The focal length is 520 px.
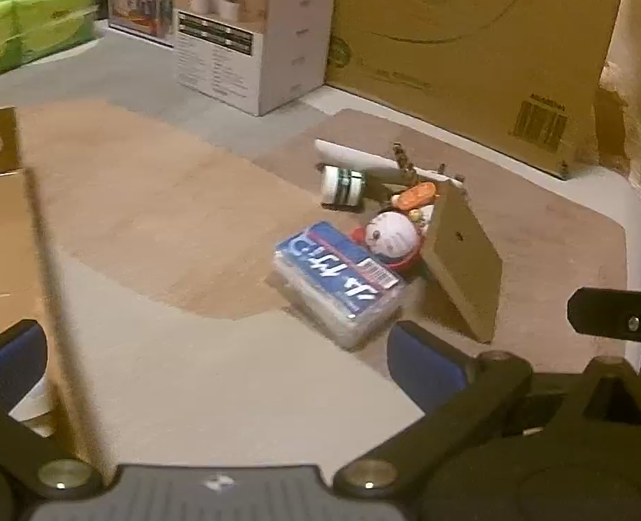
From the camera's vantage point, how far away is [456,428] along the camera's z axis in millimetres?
78

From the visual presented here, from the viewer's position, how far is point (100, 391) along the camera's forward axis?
0.896 feet

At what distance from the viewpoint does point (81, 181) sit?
410mm

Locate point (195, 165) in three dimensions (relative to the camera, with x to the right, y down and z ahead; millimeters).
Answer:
(-112, -85, 453)

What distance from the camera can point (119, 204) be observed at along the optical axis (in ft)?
1.304

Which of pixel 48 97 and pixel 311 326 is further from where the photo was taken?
pixel 48 97

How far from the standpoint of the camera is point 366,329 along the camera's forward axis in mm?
332

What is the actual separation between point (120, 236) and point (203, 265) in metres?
0.070

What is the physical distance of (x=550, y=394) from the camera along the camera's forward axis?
8.9 cm

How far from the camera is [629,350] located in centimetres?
36.6

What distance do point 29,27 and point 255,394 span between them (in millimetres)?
559

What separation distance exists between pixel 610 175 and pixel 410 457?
2.016 feet

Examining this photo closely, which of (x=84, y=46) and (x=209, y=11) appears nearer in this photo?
(x=209, y=11)

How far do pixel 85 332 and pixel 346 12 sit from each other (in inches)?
18.04

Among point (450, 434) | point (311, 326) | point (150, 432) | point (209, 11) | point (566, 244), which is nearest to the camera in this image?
point (450, 434)

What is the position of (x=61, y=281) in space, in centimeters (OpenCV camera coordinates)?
(-17.6, 1.8, 32.6)

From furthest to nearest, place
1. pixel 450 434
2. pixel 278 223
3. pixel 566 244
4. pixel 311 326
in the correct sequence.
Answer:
pixel 566 244 → pixel 278 223 → pixel 311 326 → pixel 450 434

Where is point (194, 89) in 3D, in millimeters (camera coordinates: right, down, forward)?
(-143, -198, 566)

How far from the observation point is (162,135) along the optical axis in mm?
484

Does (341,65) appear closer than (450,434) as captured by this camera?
No

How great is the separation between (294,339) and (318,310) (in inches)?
0.94

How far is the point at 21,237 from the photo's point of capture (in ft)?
1.130

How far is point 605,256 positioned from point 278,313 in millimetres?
321
